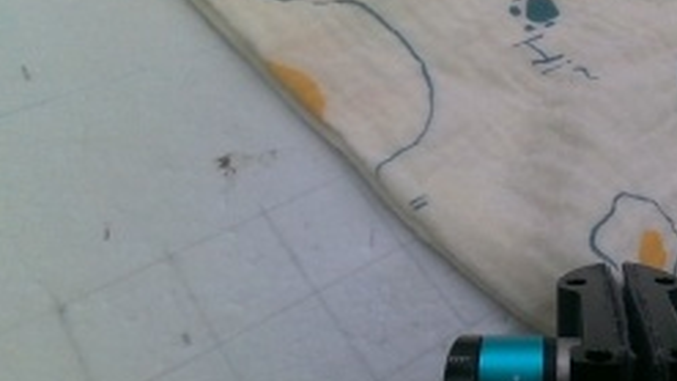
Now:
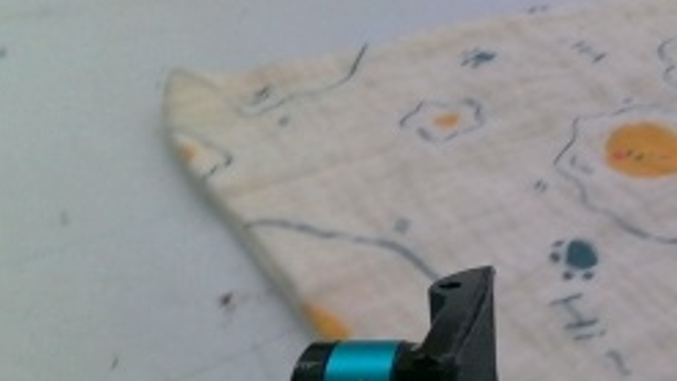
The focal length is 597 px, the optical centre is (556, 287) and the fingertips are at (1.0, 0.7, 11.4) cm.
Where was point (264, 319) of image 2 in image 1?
[271, 181]
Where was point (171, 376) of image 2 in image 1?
[172, 247]
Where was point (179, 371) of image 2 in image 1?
[180, 241]
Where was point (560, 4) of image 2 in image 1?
out of view
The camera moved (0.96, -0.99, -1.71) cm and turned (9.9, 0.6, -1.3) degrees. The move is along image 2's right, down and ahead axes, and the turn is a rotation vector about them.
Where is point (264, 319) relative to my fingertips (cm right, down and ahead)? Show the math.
In image 1: (271, 181)
Lens distortion: small
Without the rotation = (271, 181) rotated by (-9.9, -0.6, 1.3) degrees = (269, 279)
Shift in y = 279 - 319 = -40 px
Pixels from centre = 279 - 287 = -8 px
Depth = (focal length * move down - pixels from centre * move ahead) / shift = (597 * (-0.99) - (-8) * (-1.71)) / (-40) = (-591.03 - 13.68) / (-40) = -604.71 / (-40) = 15.1 cm
Right of the camera = (x - centre x) * depth / focal length = (264 - 556) * 15.1 / 597 = -7.4 cm
Down from the camera = (y - centre y) * depth / focal length = (319 - 287) * 15.1 / 597 = 0.8 cm
From the fingertips = (right, down, depth) - fingertips = (-7.4, 0.8, 15.1) - (1.0, 0.7, 11.4) = (-8.4, 0.1, 3.7) cm
If I closed now, would that point be between the fingertips? no
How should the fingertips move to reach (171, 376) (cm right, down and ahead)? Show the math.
In image 1: (172, 247)
Lens distortion: small
Without the rotation = (172, 247) rotated by (-9.9, -0.6, 1.3) degrees = (162, 342)
Shift in y = 342 - 376 = -34 px
Pixels from centre = 342 - 287 = 55 px
Depth = (focal length * move down - pixels from centre * move ahead) / shift = (597 * (-0.99) - 55 * (-1.71)) / (-34) = (-591.03 - (-94.05)) / (-34) = -496.98 / (-34) = 14.6 cm
Right of the camera = (x - centre x) * depth / focal length = (171 - 556) * 14.6 / 597 = -9.4 cm
Down from the camera = (y - centre y) * depth / focal length = (376 - 287) * 14.6 / 597 = 2.2 cm
From the fingertips = (right, down, depth) - fingertips = (-9.4, 2.2, 14.6) - (1.0, 0.7, 11.4) = (-10.4, 1.5, 3.2) cm
If I closed now, would that point be between the fingertips? no
